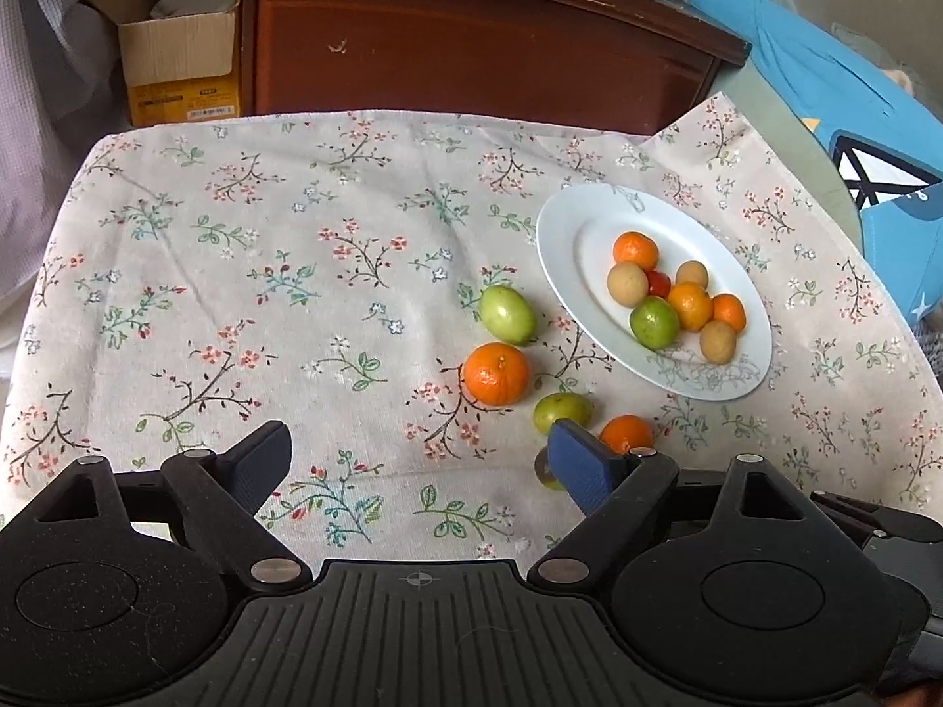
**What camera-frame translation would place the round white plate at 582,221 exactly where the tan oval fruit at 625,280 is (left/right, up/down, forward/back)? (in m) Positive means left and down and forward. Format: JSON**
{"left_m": -0.009, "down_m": 0.048, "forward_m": -0.058}

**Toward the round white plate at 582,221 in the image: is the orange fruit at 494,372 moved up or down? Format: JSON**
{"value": "up"}

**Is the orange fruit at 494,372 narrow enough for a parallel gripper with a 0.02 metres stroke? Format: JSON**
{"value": false}

